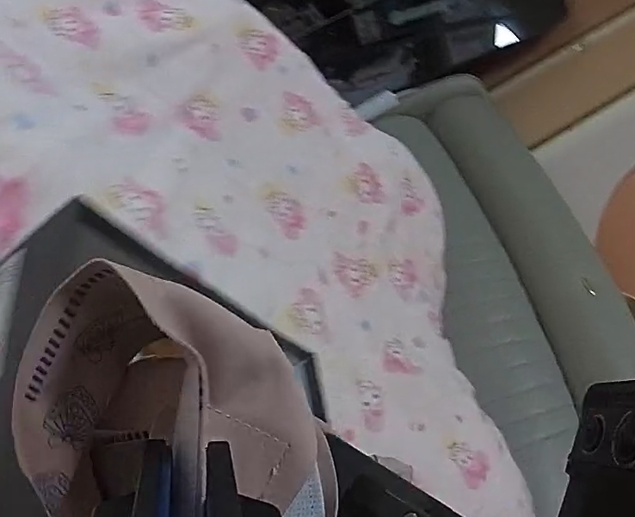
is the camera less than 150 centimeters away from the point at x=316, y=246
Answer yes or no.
Yes

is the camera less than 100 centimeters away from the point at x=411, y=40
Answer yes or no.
No

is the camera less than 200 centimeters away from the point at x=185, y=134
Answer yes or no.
Yes

